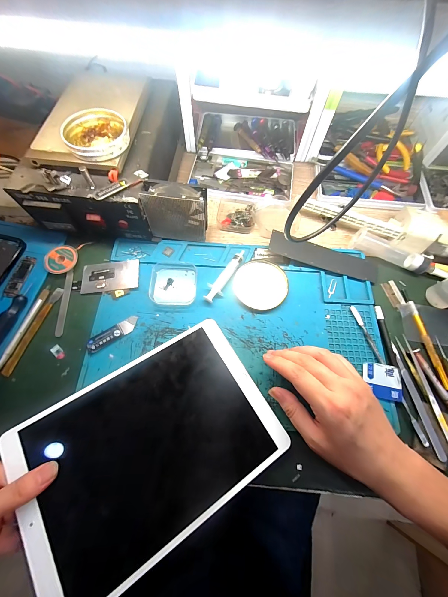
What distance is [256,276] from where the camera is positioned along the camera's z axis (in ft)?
1.084

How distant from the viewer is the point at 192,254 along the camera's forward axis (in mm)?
352

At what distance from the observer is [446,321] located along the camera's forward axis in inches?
12.63

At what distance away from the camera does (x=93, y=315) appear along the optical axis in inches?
12.37

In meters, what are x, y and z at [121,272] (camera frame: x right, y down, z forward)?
(-0.148, -0.038, 0.335)

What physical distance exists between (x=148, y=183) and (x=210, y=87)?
20.0 centimetres

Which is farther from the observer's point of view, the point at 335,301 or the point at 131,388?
the point at 335,301

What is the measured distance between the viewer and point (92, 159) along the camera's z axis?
272mm

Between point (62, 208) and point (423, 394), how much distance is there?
0.506 m

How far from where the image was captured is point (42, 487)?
0.211m

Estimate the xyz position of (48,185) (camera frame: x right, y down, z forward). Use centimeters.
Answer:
(-21.0, -13.4, 27.6)

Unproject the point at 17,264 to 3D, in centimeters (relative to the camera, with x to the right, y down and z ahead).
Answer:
(-29.8, -5.0, 33.6)

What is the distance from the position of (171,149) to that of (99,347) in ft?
1.128

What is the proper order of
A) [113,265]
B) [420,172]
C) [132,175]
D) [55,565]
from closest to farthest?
[55,565] → [132,175] → [113,265] → [420,172]

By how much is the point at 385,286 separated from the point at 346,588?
1034 millimetres

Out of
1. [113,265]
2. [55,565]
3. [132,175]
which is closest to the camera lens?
[55,565]

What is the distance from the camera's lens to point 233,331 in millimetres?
310

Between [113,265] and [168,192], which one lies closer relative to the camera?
[168,192]

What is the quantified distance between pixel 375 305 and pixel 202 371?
0.257 m

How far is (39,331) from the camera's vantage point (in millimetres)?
304

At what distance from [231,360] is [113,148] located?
287 millimetres

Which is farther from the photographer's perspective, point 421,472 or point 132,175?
point 132,175

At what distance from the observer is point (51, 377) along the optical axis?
0.284 m
